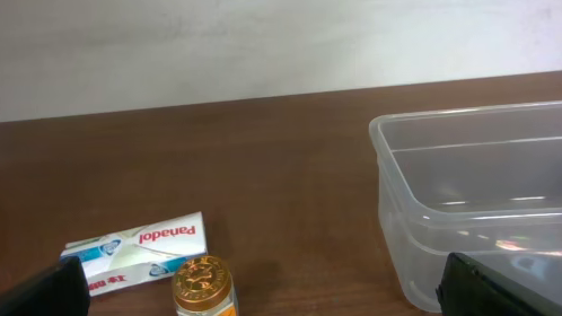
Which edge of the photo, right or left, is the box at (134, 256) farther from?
right
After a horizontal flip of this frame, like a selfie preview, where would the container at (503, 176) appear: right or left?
left
